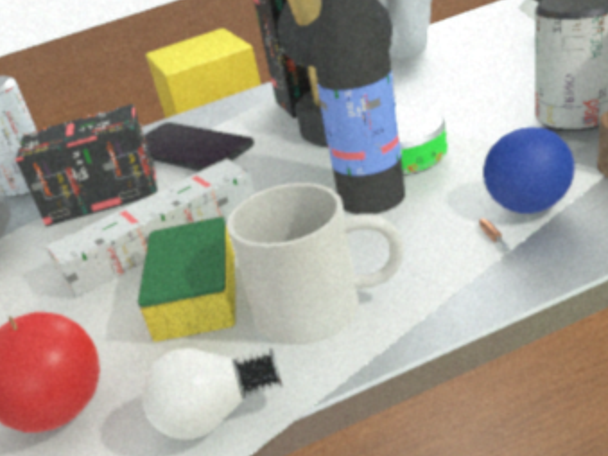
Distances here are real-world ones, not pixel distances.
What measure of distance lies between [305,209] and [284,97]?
33.8 cm

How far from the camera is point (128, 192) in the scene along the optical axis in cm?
69.7

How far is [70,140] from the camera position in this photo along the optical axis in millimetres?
664

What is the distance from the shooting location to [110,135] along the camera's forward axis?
2.178 ft

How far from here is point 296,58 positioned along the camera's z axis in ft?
2.352

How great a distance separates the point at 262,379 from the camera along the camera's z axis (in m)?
0.417

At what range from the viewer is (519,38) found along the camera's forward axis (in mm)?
882

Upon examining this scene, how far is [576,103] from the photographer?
64.2cm

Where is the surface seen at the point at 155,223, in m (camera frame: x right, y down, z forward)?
(-0.130, -0.004, 0.596)

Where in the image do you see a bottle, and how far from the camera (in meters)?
[354,79], 0.537 meters

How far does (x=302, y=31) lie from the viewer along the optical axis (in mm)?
682

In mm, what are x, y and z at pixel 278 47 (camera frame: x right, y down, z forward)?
(-29, -196, 761)
